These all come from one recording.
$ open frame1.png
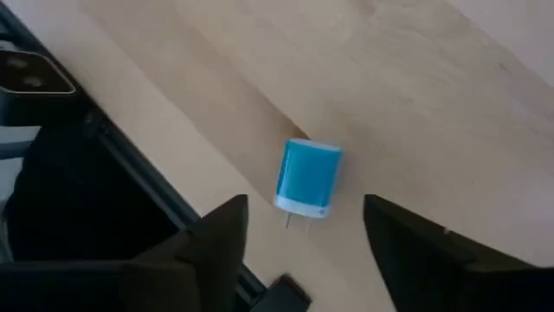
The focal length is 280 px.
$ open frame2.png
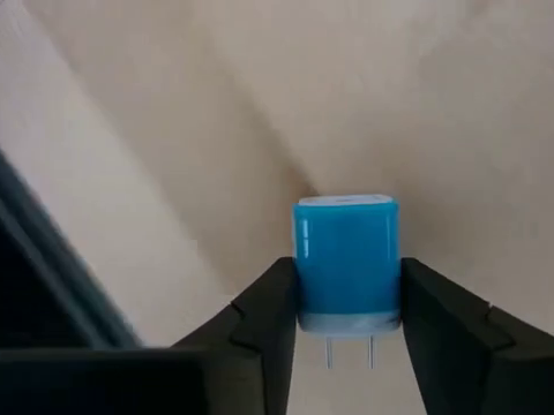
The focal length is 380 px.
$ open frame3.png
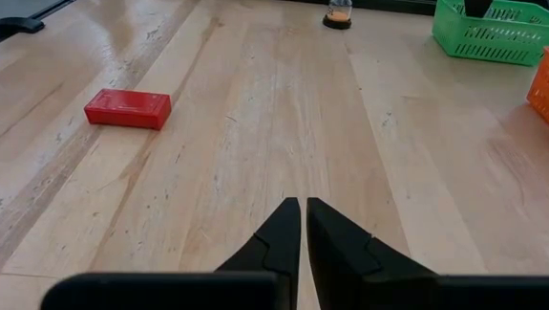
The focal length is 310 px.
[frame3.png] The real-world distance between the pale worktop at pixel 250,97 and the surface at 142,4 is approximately 32.5 cm.
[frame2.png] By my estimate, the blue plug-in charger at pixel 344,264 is 9.2 cm from the camera.
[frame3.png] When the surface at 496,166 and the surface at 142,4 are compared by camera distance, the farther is the surface at 142,4.
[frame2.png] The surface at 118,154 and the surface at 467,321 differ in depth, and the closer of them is the surface at 467,321.
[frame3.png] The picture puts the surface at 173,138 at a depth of 26.1 cm.
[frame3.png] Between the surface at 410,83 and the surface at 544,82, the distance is 13.3 cm.
